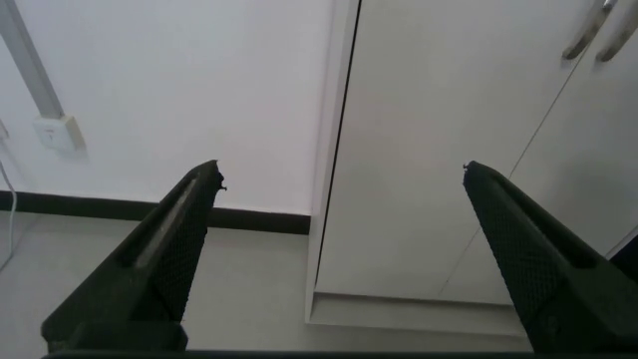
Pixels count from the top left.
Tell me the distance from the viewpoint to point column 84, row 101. approximately 58.4 cm
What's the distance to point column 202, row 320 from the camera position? approximately 61.1 cm
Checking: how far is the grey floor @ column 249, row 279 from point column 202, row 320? approximately 11.7 cm
